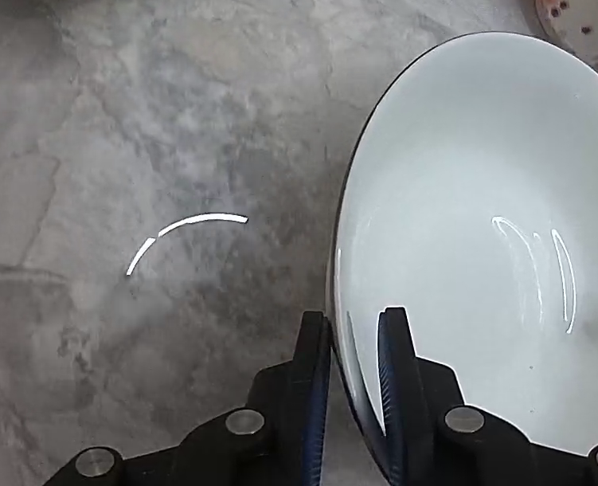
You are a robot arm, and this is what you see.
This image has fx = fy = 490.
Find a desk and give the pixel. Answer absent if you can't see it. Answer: (51, 168)
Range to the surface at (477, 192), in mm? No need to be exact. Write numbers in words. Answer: One hundred fifty-nine millimetres
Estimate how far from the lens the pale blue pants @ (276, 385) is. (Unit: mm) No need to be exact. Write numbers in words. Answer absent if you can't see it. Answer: absent
